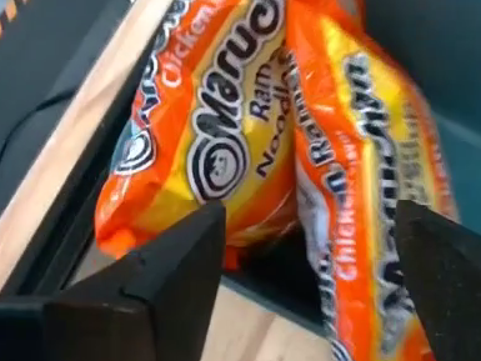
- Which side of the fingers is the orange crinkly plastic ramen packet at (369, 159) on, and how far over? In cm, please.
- right: 1.5 centimeters
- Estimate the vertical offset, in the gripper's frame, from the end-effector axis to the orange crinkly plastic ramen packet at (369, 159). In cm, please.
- up: 1.3 centimeters
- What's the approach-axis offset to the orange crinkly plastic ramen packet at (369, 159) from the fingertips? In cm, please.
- 1.1 centimeters
